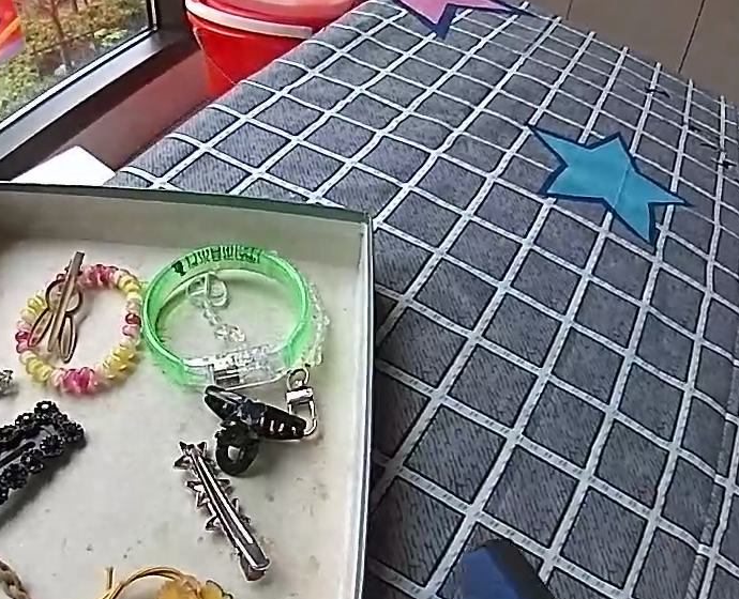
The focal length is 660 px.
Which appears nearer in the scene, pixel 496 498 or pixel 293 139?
pixel 496 498

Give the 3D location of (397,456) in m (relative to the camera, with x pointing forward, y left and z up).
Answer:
(0.272, -0.013, -0.065)

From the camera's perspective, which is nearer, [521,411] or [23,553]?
[23,553]

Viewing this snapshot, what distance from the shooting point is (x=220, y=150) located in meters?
0.392

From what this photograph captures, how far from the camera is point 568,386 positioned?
311mm

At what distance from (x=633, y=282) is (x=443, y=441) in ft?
0.564

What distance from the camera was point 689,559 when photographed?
25.9 cm

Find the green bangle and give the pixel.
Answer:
(232, 325)

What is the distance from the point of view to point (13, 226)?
0.312m

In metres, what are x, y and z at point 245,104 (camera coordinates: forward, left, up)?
(0.429, 0.079, 0.134)

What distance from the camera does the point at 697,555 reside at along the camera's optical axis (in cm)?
26.1

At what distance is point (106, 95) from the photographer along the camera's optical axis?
1117 mm

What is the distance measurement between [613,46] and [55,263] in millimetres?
587

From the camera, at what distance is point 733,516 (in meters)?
0.278

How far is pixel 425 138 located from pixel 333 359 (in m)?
0.202

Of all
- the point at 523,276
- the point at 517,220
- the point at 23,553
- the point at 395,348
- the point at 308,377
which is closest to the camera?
the point at 23,553

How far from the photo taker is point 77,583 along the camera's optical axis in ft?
0.671

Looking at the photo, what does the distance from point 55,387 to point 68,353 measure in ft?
0.062
